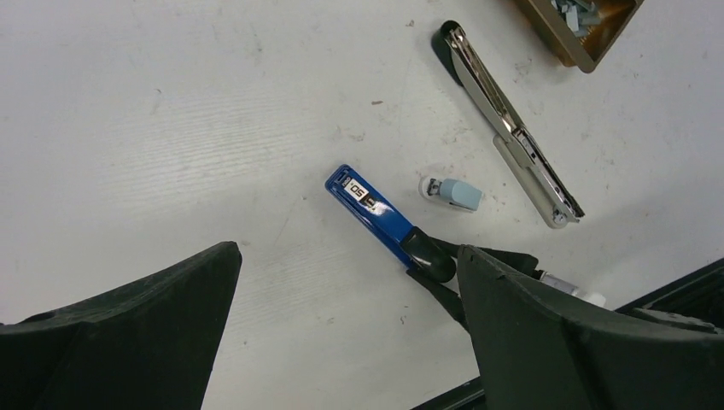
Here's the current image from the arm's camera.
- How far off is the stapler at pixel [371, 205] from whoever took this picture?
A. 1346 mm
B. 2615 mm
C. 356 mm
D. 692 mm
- C.
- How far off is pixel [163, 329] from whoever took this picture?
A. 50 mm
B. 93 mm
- B.
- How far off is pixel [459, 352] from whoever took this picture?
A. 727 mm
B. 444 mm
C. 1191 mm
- B.
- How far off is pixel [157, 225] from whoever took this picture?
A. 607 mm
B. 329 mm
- B.
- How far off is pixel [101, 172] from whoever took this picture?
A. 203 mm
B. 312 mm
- B.
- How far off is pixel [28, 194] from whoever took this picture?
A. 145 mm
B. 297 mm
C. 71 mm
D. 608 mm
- B.
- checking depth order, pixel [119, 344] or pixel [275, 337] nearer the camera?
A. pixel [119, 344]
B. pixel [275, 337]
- A.
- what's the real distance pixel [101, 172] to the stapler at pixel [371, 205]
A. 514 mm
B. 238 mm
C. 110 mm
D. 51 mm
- B.
